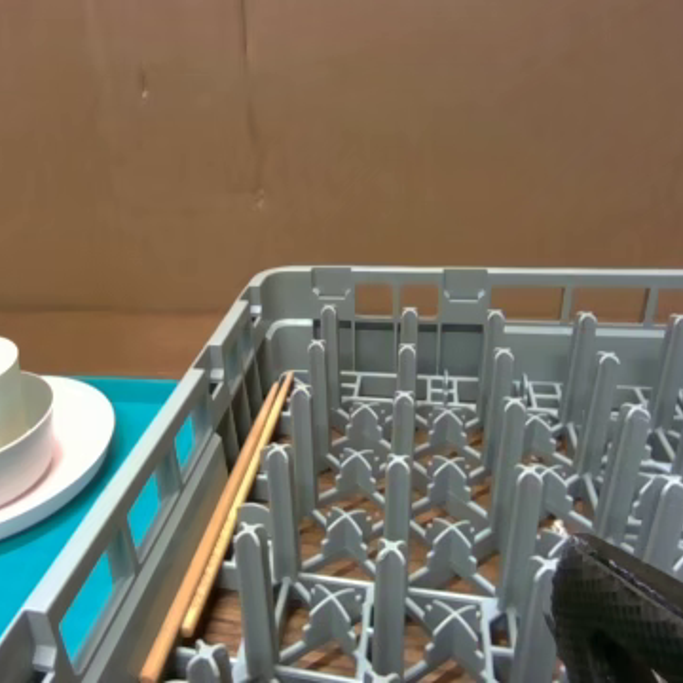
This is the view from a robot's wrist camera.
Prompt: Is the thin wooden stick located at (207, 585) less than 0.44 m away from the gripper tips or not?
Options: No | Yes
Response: Yes

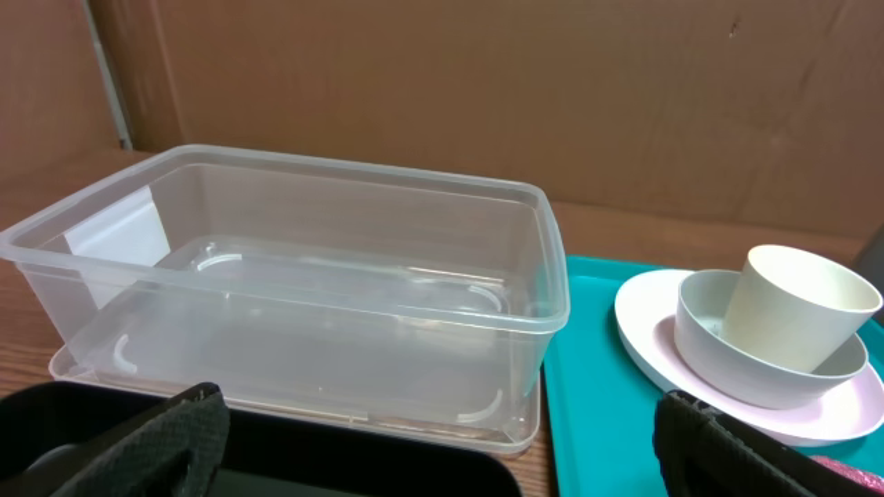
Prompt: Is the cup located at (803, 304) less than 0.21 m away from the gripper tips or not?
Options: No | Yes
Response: No

